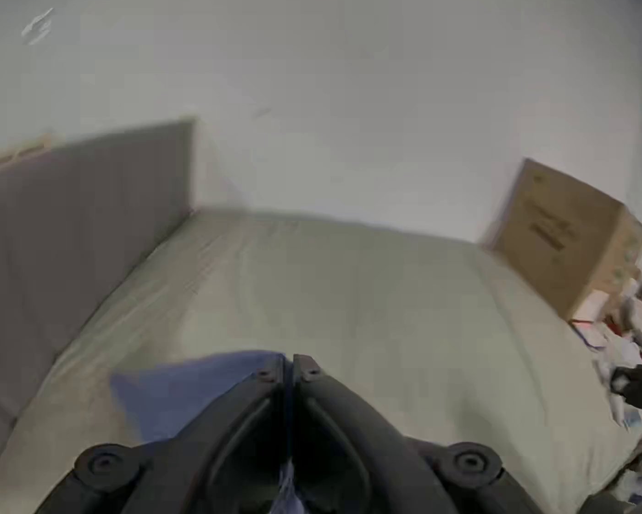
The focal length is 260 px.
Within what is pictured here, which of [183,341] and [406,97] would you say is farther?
[406,97]

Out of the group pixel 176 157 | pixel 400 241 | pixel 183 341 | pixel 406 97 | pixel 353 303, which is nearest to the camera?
pixel 183 341

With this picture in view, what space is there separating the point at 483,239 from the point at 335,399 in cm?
139.9

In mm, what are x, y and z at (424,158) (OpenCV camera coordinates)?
(439, -402, 989)

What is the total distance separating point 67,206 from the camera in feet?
0.997

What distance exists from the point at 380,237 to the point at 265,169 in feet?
1.799

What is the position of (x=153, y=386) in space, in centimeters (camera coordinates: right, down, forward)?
(-27.0, 22.0, 33.8)

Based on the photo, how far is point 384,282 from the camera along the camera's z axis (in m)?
0.774

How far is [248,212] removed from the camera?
1.066m

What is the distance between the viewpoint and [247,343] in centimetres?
47.7

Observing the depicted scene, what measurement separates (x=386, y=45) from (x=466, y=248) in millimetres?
981

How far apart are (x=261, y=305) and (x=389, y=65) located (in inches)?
37.58

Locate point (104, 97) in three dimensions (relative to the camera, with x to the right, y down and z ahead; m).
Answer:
(-0.941, -0.725, 0.735)

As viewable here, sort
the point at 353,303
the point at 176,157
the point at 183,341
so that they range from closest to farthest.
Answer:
the point at 183,341
the point at 353,303
the point at 176,157

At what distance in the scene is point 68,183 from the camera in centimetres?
29.7

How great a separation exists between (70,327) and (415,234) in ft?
4.097

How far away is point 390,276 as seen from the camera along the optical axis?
2.677 feet

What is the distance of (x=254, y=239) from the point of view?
2.840 ft

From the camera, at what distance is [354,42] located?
29.67 inches

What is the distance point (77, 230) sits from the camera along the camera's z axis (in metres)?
0.343

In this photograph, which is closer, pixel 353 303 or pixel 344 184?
pixel 353 303

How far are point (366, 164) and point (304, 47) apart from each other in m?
0.520
